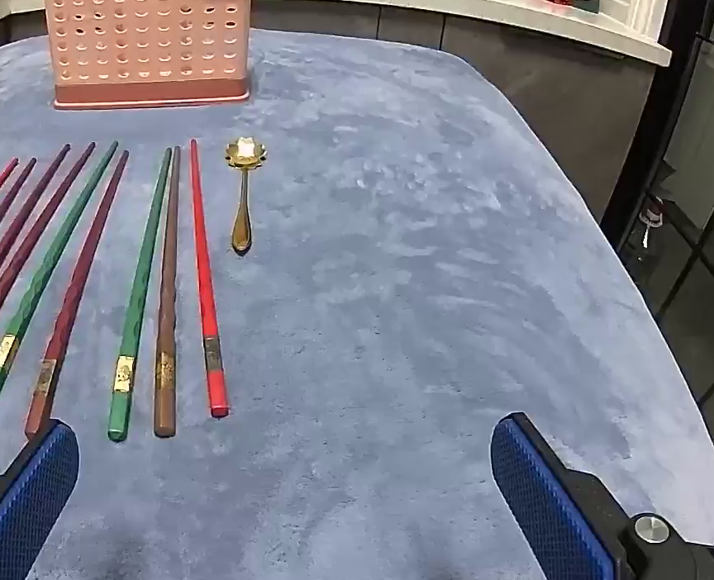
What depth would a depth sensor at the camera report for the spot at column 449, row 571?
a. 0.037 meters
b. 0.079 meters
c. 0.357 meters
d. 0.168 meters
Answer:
d.
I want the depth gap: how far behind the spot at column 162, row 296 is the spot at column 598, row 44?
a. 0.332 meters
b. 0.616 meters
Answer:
b.
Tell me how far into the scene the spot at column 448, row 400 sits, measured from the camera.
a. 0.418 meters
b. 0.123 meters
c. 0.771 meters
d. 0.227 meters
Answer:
d.
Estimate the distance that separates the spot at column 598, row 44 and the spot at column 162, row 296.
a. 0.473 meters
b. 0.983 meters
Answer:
b.
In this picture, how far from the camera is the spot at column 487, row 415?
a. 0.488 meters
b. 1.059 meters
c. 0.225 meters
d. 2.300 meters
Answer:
c.
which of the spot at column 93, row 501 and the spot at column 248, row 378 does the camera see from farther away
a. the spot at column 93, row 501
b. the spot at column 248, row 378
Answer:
b.
